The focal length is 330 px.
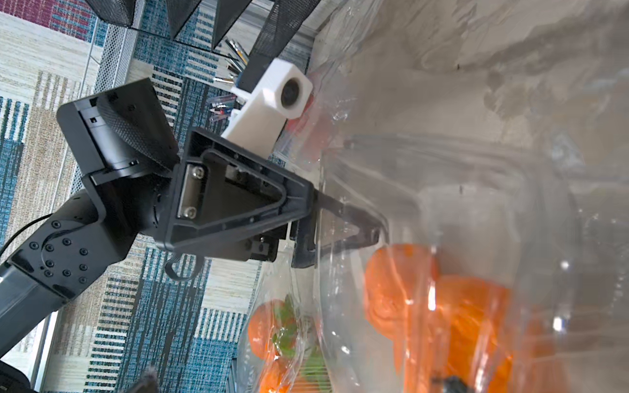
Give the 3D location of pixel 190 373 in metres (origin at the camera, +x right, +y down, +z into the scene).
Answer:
(-0.292, 0.389, 0.742)

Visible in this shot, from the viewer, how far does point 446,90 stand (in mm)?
263

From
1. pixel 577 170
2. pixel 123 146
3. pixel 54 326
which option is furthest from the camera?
pixel 54 326

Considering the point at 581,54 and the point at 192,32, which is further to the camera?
the point at 192,32

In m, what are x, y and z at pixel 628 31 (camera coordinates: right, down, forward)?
(0.140, -0.069, 0.155)

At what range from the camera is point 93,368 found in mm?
670

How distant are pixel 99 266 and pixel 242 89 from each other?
17.5 cm

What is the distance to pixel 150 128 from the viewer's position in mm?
243

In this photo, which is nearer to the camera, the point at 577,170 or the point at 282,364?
the point at 577,170

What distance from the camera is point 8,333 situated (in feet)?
0.867

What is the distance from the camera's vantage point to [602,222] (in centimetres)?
14.7

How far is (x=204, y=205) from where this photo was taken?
176mm

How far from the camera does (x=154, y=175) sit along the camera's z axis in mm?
255

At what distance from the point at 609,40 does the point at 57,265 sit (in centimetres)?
37.5

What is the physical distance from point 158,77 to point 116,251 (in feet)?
1.736

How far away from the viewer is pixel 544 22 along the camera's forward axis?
0.196 metres

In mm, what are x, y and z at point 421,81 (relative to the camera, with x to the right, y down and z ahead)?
(94, -95, 298)

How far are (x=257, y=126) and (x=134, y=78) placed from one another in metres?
0.554

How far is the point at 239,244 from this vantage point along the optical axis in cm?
21.7

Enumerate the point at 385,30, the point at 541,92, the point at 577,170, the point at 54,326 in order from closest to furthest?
the point at 577,170, the point at 541,92, the point at 385,30, the point at 54,326

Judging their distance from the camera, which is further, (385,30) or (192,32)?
(192,32)

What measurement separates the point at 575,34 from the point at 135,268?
76.1cm

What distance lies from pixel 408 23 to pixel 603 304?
0.288m
